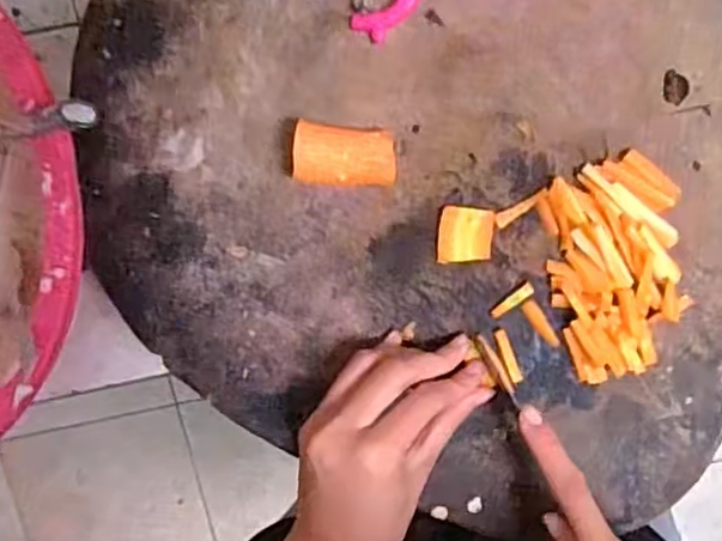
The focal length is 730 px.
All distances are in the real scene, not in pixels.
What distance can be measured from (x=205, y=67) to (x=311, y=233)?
9.1cm

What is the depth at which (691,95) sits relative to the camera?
35.5cm

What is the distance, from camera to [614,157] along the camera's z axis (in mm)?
356

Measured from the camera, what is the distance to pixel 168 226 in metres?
0.381

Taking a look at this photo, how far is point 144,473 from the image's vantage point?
1238mm

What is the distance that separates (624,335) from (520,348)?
0.053 metres

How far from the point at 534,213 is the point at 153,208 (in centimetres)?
18.6

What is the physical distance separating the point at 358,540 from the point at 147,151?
21.1cm

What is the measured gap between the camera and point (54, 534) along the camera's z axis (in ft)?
4.125

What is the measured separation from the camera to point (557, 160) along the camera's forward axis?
1.188 ft

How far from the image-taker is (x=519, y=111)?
1.199 feet

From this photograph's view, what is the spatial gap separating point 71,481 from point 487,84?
1.123m

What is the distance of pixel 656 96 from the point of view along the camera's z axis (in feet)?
1.172

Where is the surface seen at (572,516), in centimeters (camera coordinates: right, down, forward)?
(9.6, 11.1, 30.8)

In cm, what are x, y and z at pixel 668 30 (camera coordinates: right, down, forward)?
(15.2, -11.6, 35.6)

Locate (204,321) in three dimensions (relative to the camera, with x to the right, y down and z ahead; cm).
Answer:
(-7.5, 2.8, 38.1)

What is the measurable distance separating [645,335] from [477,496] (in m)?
0.121

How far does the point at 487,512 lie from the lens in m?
0.367
